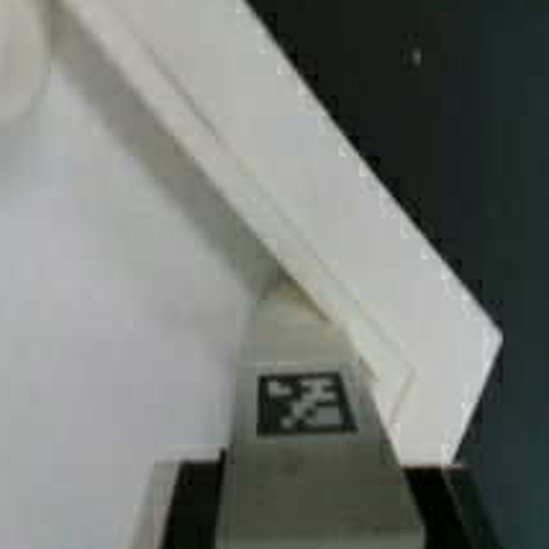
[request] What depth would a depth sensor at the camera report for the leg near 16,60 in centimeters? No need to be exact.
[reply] Roughly 12 cm.
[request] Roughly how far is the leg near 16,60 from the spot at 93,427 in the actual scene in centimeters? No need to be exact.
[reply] Approximately 8 cm.
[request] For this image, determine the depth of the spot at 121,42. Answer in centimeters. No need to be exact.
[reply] Approximately 11 cm.
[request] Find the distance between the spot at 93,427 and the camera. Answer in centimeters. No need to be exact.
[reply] Approximately 15 cm.
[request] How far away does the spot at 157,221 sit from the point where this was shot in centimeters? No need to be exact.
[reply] The camera is 15 cm from the spot at 157,221.
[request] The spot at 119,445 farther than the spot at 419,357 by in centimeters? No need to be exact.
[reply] I'd say 3 cm.
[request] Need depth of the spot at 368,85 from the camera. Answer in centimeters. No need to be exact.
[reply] It's 14 cm away.
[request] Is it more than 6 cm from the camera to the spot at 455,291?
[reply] Yes
